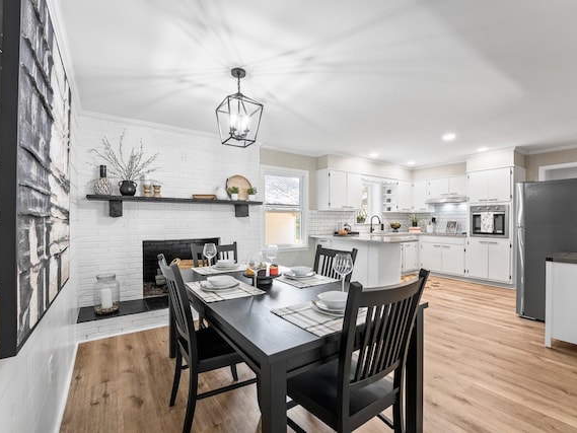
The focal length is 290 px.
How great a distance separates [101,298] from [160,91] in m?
2.30

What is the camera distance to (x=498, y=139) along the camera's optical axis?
4509 millimetres

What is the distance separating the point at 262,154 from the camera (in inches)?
191

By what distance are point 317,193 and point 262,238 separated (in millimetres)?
1483

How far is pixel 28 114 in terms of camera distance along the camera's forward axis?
102 centimetres

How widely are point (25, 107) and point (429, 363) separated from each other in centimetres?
309

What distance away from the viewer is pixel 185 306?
1575 millimetres

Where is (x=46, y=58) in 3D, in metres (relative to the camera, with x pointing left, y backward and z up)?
(1.10, -1.31, 0.72)

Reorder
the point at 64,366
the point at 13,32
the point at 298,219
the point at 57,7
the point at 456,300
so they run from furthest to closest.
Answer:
the point at 298,219
the point at 456,300
the point at 64,366
the point at 57,7
the point at 13,32

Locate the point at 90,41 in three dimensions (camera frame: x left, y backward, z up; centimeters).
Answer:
(138, -202, 123)

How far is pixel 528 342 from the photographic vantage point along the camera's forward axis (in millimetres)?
2950

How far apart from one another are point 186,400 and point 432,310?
3288 mm

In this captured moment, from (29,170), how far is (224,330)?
101 cm

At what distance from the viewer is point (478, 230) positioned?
546 centimetres

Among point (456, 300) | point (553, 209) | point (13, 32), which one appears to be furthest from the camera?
point (456, 300)

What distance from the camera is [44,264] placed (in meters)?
1.27

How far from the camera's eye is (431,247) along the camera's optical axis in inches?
243

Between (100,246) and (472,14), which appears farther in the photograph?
(100,246)

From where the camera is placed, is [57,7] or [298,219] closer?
[57,7]

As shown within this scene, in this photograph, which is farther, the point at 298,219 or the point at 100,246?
the point at 298,219

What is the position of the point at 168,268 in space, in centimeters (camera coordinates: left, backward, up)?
(66, -161, -29)

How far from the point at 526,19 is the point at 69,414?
3.84 metres

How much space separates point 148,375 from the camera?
235cm
